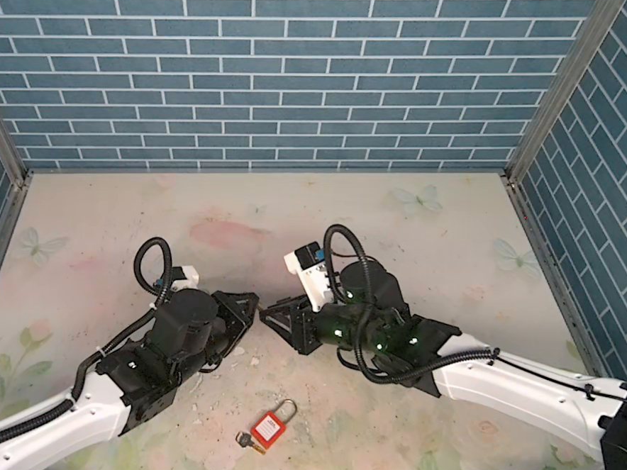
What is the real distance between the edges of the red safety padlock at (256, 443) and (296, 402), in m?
0.094
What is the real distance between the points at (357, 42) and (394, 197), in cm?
37.2
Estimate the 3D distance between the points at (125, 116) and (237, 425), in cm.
68.3
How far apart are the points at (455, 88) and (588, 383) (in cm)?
75.1
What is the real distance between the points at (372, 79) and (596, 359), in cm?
69.4
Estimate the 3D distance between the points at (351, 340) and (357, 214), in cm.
51.4
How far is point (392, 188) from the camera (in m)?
1.222
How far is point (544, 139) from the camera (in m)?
1.169
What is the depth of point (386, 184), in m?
1.234
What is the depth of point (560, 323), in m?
1.000
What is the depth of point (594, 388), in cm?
48.3
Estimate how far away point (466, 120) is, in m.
1.166
